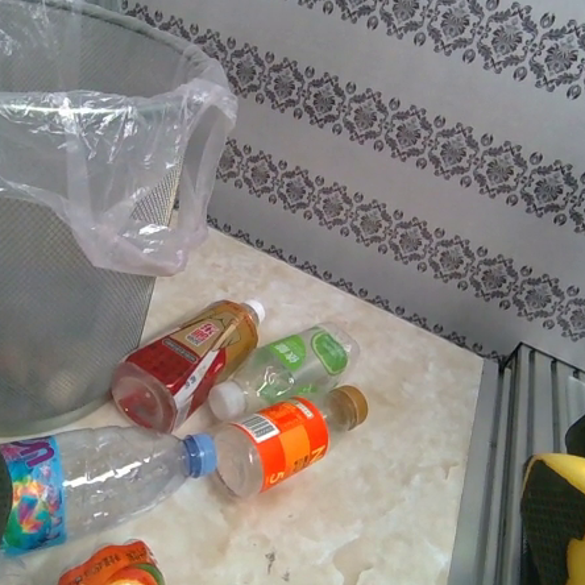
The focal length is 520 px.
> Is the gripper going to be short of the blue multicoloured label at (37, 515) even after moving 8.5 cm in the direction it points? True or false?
True
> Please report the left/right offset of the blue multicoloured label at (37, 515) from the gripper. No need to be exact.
14 cm to the left or so.
